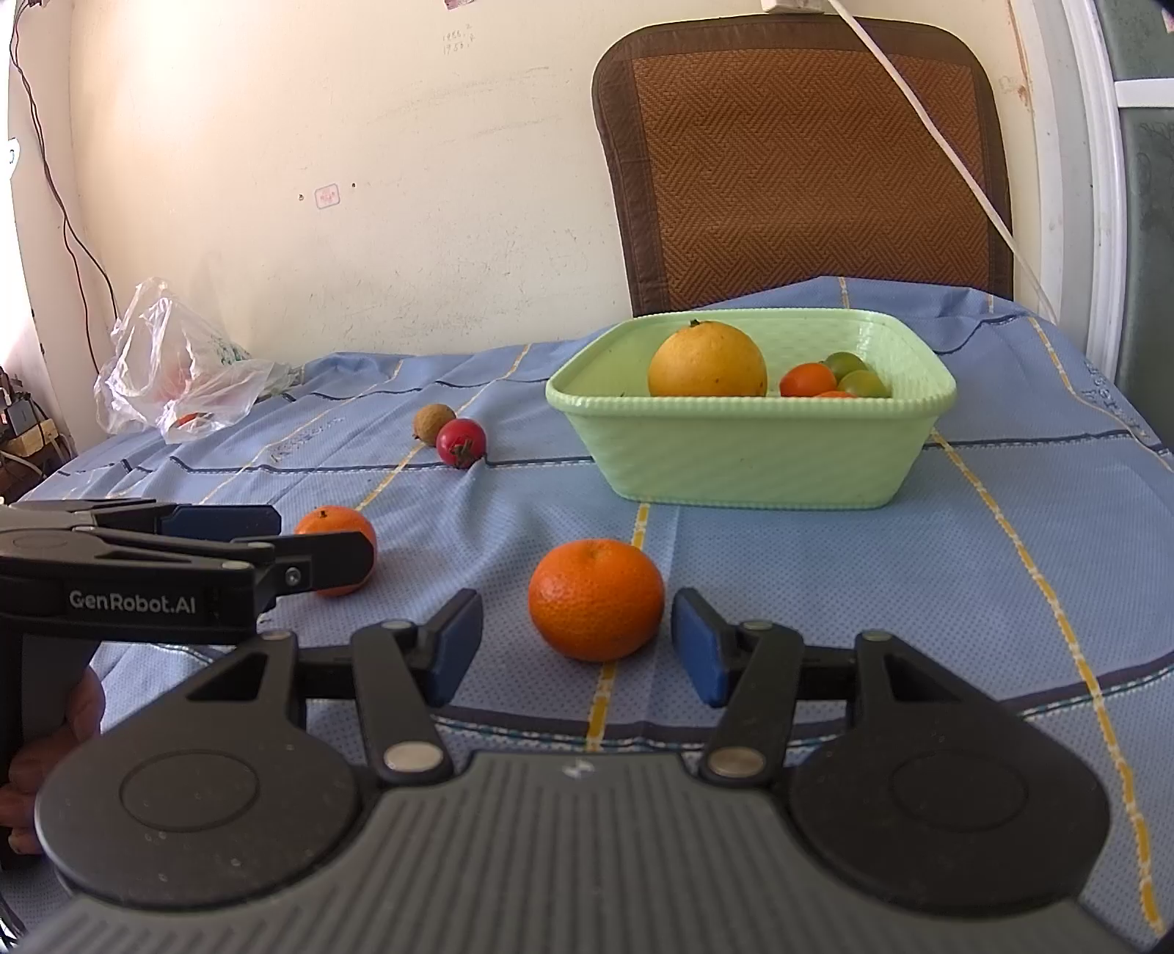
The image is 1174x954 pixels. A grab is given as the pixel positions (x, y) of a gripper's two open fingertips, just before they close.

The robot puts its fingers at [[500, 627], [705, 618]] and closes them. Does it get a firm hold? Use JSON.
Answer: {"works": true}

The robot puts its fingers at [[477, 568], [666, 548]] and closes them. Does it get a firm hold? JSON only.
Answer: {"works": false, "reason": "misses"}

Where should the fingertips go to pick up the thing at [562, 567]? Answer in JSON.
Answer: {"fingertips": [[478, 664], [707, 580]]}

